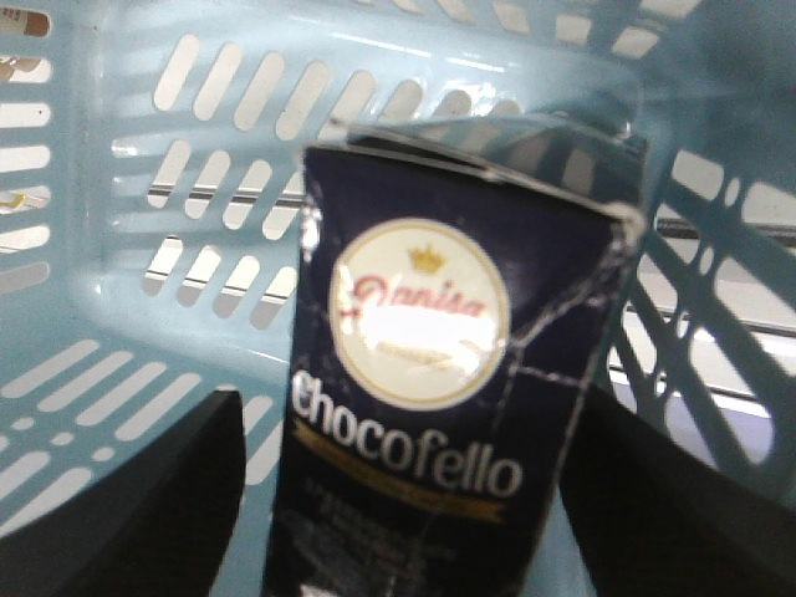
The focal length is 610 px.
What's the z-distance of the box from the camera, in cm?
8.0 centimetres
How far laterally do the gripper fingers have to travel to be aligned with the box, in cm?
Right 0.5 centimetres
